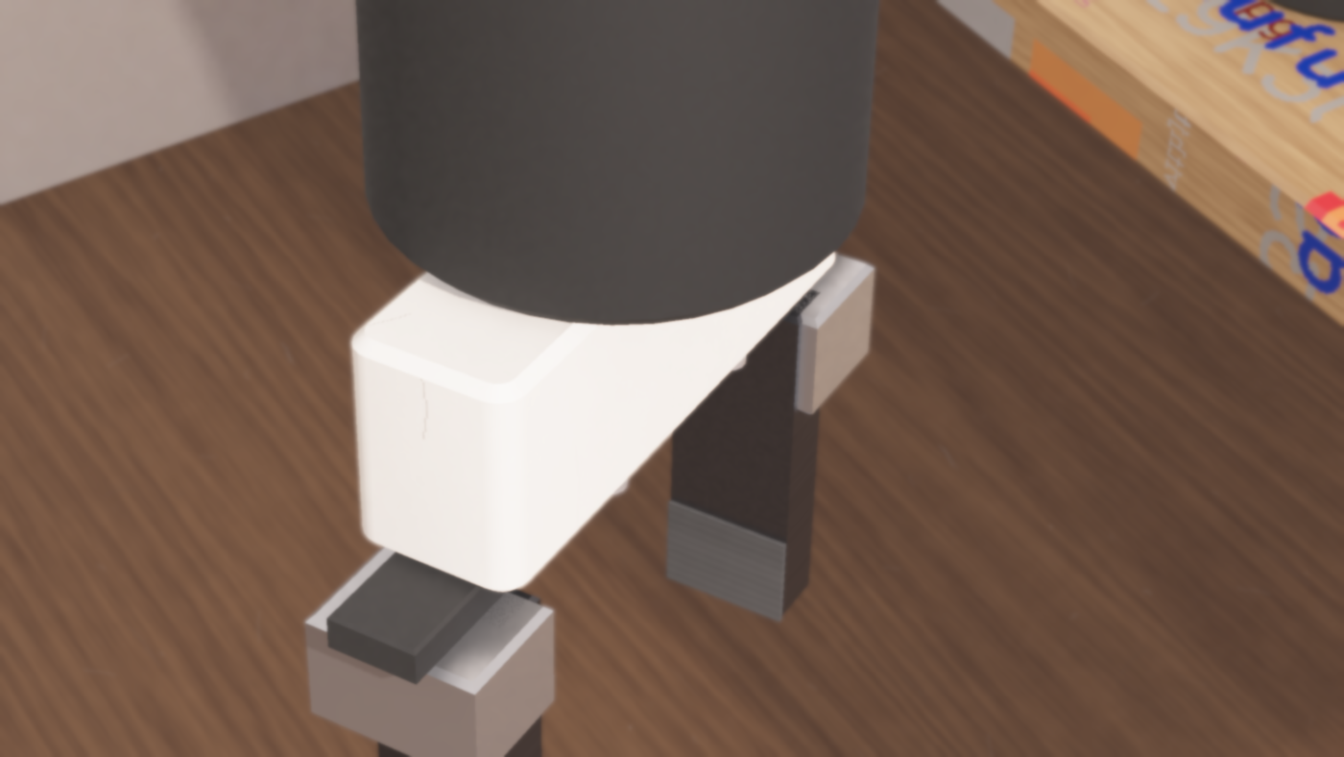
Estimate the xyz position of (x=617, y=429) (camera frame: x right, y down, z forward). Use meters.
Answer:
(-0.007, 0.007, 0.391)

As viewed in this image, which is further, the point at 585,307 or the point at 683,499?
the point at 683,499

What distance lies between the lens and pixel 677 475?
474 mm

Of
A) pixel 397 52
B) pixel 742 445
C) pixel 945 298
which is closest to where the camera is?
pixel 397 52

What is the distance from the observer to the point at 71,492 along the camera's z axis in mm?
1886

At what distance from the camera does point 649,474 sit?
75.18 inches

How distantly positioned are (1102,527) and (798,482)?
1441 mm

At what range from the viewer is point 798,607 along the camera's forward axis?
182.1 cm

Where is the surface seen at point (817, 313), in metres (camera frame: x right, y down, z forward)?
(0.022, -0.010, 0.444)

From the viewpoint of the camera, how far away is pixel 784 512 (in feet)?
1.527

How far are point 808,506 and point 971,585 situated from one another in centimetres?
138.0

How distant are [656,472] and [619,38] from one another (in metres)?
1.571

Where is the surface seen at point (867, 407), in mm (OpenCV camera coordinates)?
(133, 20, 1962)

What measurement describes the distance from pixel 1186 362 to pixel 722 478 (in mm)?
1574

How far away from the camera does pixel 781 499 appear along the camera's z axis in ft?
1.523

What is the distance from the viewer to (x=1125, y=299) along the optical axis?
205.4cm

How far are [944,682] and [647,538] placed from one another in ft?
0.722

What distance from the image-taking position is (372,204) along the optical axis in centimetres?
38.4

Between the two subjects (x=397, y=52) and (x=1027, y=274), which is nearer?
(x=397, y=52)

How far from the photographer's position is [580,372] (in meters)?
0.374

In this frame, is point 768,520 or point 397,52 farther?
point 768,520

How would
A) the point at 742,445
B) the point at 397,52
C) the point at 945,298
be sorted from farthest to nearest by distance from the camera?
1. the point at 945,298
2. the point at 742,445
3. the point at 397,52

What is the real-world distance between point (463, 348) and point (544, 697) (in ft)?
0.185
